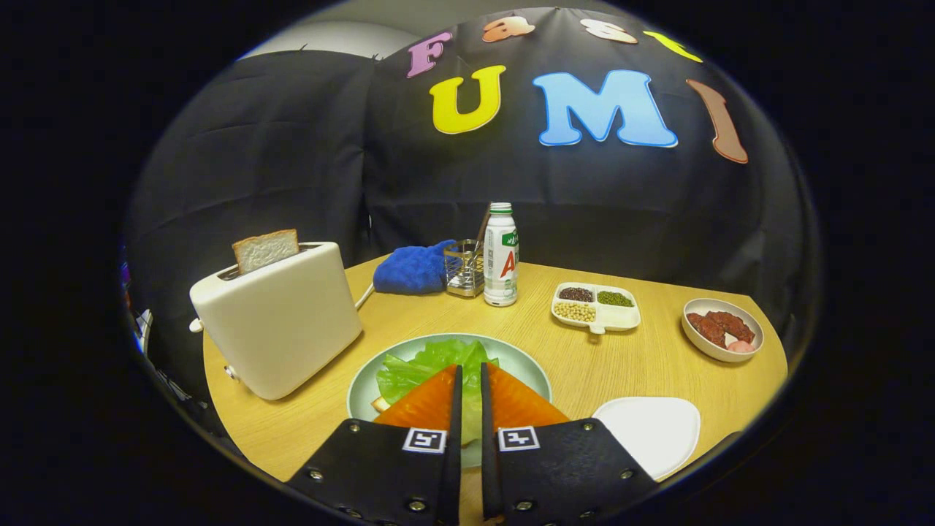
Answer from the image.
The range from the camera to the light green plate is 19.7 cm.
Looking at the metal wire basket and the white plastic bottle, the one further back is the metal wire basket.
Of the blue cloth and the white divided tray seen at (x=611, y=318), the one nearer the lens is the white divided tray.
